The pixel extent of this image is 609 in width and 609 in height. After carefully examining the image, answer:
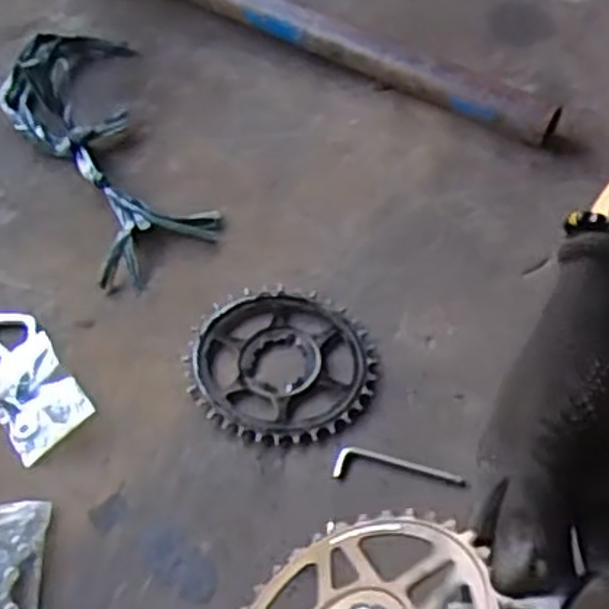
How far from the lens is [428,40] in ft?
2.67

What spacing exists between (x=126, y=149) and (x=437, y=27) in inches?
12.36

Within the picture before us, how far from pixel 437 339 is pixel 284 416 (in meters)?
0.13

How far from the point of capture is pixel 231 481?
1.893 ft

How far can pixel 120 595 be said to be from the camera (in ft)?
1.77

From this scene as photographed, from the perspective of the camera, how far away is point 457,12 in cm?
84.9

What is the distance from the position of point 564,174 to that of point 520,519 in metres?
0.48

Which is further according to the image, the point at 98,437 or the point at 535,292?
the point at 535,292

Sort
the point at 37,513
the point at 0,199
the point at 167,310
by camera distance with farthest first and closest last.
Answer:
the point at 0,199 → the point at 167,310 → the point at 37,513

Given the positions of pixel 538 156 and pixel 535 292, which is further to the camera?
pixel 538 156

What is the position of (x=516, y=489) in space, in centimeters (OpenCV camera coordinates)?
(7.7, 6.8, 31.8)

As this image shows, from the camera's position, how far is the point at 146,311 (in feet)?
2.16

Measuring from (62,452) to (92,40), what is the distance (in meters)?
0.42

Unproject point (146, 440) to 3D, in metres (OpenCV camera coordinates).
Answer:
(-0.107, 0.092, 0.594)

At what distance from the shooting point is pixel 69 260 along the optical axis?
2.242 feet

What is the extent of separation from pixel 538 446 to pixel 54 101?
22.10 inches

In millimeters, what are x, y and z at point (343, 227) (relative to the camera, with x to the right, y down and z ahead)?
(32, -62, 707)

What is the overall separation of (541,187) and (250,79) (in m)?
0.28

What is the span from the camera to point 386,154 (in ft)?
2.46

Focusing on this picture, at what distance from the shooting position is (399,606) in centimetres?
37.0

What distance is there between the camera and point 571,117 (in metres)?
0.76

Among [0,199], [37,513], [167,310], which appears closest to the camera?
[37,513]
